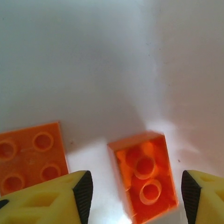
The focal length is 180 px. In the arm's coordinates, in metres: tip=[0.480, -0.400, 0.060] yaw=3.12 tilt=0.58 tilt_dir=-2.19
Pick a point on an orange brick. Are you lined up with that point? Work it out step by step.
Orange brick: at (143, 179)
Spot straight below the gripper: (132, 174)
Error right in the image ≈ 0.007 m
Error up in the image ≈ -0.004 m
Image right, in the arm's axes = (cos(yaw), sin(yaw)) = (cos(3.12), sin(3.12)) = (-1.000, 0.022)
Image up, in the arm's axes = (-sin(yaw), cos(yaw)) = (-0.022, -1.000)
Move = error right * image right + error up * image up = 0.007 * (-1.000, 0.022) + (-0.004) * (-0.022, -1.000) = (-0.007, 0.004) m
New position = tip + move = (0.480, -0.400) + (-0.007, 0.004) = (0.473, -0.396) m
Length of the move = sqrt((-0.007)^2 + 0.004^2) = 0.008 m
Lined up (within 0.02 m)? 0.008 < 0.02, so yes
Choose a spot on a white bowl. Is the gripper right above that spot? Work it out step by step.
White bowl: at (123, 56)
Spot straight below the gripper: (132, 174)
Error right in the image ≈ 0.001 m
Error up in the image ≈ 0.071 m
Image right, in the arm's axes = (cos(yaw), sin(yaw)) = (cos(3.12), sin(3.12)) = (-1.000, 0.022)
Image up, in the arm's axes = (-sin(yaw), cos(yaw)) = (-0.022, -1.000)
Move = error right * image right + error up * image up = 0.001 * (-1.000, 0.022) + 0.071 * (-0.022, -1.000) = (-0.003, -0.071) m
New position = tip + move = (0.480, -0.400) + (-0.003, -0.071) = (0.477, -0.471) m
Length of the move = sqrt((-0.003)^2 + (-0.071)^2) = 0.071 m
Lined up (within 0.02 m)? 0.071 >= 0.02, so no
